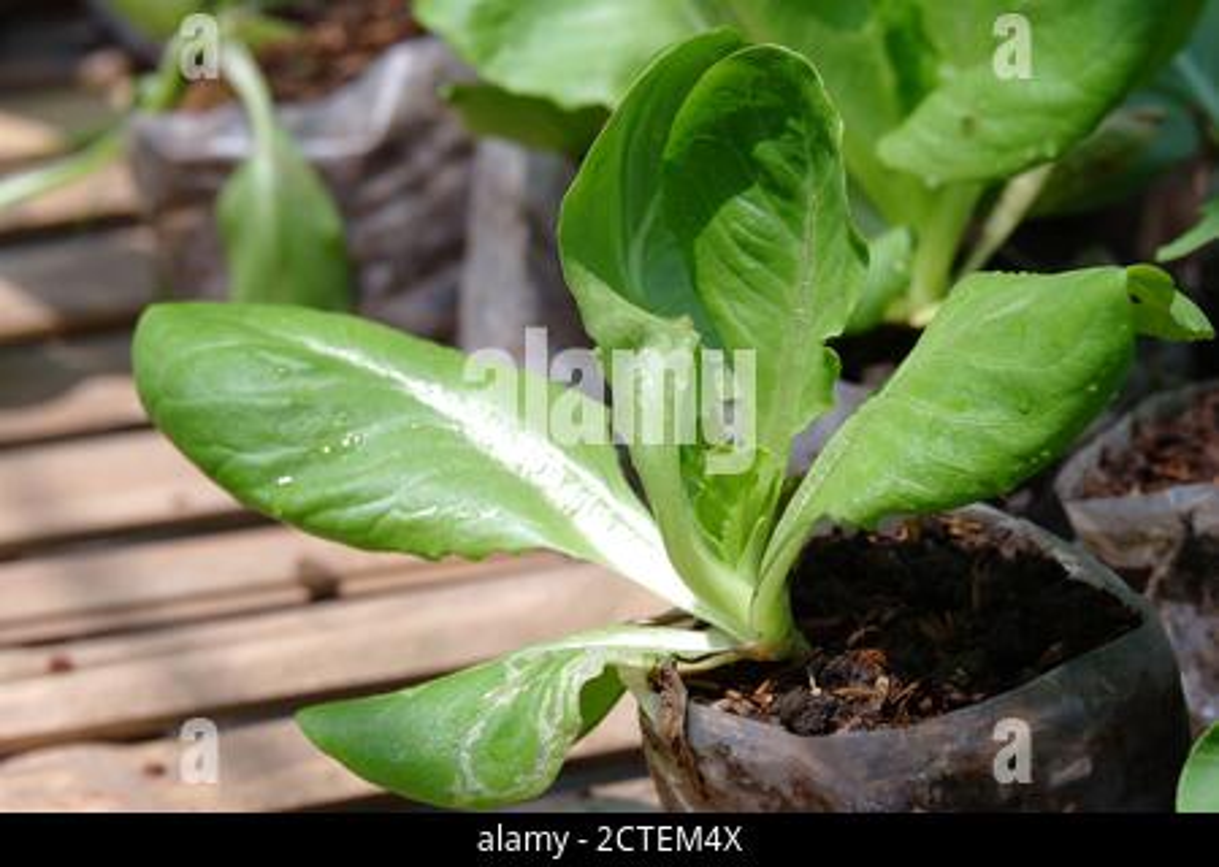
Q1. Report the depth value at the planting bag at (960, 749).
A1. Roughly 62.0 cm

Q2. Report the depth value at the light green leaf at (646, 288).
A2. Roughly 67.2 cm

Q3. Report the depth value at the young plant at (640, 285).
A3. Roughly 66.9 cm

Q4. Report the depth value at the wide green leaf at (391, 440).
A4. Roughly 68.2 cm

